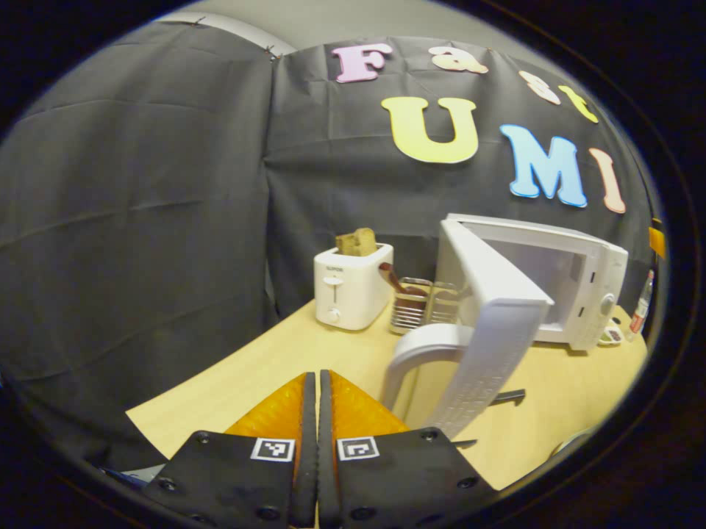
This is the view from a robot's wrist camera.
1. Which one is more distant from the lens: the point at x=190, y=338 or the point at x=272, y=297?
It's the point at x=272, y=297.
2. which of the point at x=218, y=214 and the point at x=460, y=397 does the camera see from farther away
The farther one is the point at x=218, y=214.
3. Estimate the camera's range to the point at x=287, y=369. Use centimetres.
It's about 36.5 cm away.
